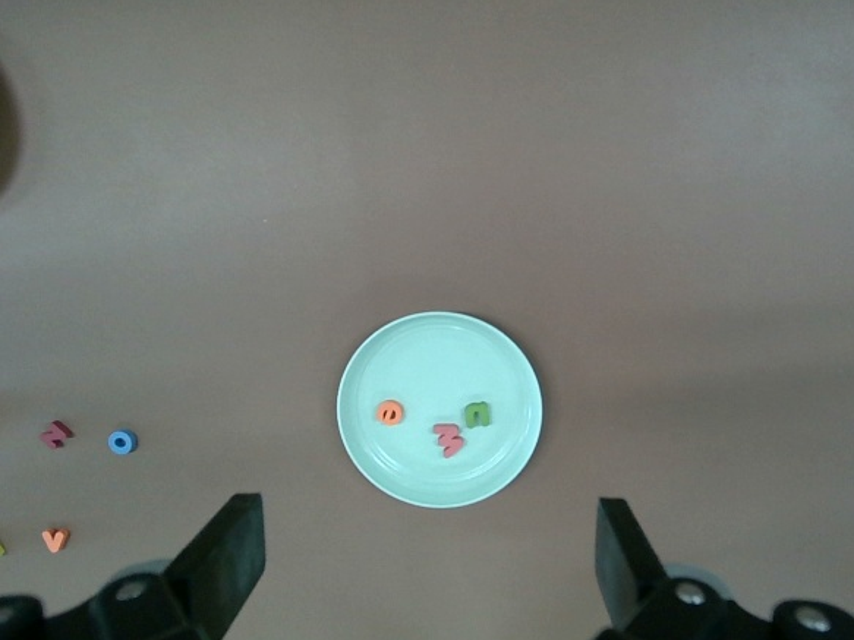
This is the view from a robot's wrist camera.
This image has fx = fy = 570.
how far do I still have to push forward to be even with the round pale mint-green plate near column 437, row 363 39.4 cm.
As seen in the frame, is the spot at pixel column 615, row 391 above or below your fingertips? Above.
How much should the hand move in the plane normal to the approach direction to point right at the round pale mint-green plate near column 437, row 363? 2.0 cm to the left / 4.5 cm down.
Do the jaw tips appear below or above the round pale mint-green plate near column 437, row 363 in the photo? Below.
